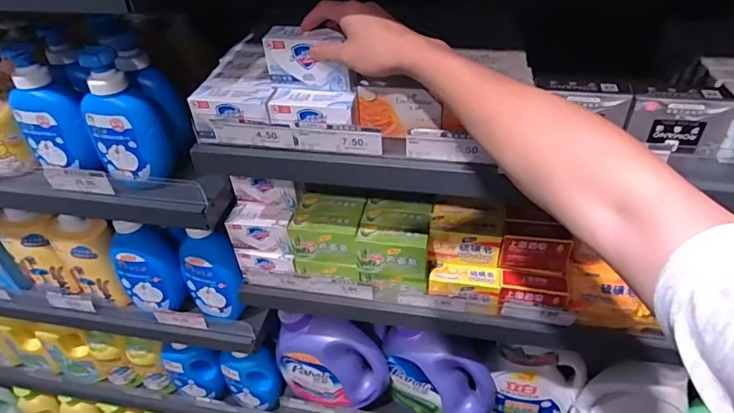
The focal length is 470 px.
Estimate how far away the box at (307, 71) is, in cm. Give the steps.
Endpoints: (267, 69), (354, 75)
True size ≈ 10.0 cm
Size in pixels = √((354 - 267)² + (75 - 69)²) = 87 px
Depth = focal length · true size / size in pixels = 470 · 10.0 / 87 = 54.0 cm
